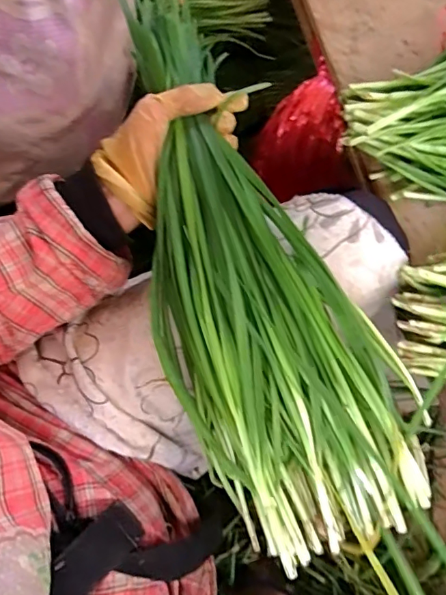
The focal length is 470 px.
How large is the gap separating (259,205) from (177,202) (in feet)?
0.20

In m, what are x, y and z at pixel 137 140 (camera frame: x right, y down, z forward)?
(-0.062, -0.115, 0.341)

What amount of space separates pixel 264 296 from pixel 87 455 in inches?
7.22

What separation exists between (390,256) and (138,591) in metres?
0.30

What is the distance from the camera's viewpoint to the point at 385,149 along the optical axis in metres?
0.38

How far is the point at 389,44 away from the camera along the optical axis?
47.0 cm

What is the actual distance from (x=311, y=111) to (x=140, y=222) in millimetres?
234

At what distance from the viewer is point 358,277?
1.155 ft

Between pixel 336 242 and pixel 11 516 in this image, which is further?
pixel 336 242

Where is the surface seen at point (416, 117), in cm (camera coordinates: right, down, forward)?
(15.6, -14.4, 37.3)

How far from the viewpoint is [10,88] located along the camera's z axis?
0.58 meters

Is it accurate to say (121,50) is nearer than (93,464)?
No

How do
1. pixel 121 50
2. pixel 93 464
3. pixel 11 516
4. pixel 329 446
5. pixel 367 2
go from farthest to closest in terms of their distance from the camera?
pixel 121 50 > pixel 367 2 > pixel 93 464 > pixel 329 446 > pixel 11 516

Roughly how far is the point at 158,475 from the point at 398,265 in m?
0.25

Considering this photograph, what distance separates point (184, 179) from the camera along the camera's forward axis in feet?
1.12

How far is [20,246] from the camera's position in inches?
13.45

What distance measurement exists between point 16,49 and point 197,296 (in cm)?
43.1

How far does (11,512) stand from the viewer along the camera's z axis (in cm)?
28.1

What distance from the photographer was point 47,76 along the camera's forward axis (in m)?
0.58

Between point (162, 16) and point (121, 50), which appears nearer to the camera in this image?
point (162, 16)

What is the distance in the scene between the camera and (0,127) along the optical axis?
60.4 cm

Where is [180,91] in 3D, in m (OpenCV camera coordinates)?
(-0.031, -0.152, 0.344)

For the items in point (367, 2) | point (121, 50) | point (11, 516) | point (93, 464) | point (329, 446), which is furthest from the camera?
point (121, 50)
